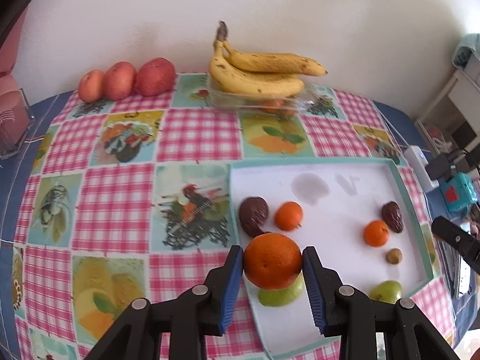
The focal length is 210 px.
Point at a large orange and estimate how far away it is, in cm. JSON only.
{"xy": [273, 257], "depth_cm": 10.8}
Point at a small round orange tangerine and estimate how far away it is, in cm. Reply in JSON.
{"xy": [376, 232], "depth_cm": 25.0}
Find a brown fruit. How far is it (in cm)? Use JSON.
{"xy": [391, 214], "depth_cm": 27.6}
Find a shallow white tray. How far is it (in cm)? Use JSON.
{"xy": [340, 194], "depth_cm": 29.6}
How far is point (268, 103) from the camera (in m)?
0.301
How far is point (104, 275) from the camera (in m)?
0.171
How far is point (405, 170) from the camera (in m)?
0.371
